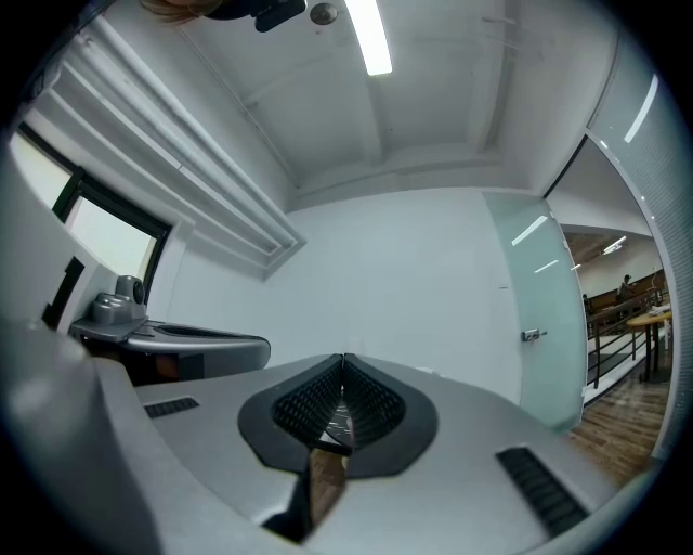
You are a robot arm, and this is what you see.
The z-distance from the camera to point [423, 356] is 1.10 m.
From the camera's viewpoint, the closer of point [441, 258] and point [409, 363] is point [409, 363].
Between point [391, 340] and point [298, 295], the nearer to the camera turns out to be point [391, 340].
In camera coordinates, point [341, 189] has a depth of 2.09 m.
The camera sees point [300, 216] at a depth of 1.96 m.
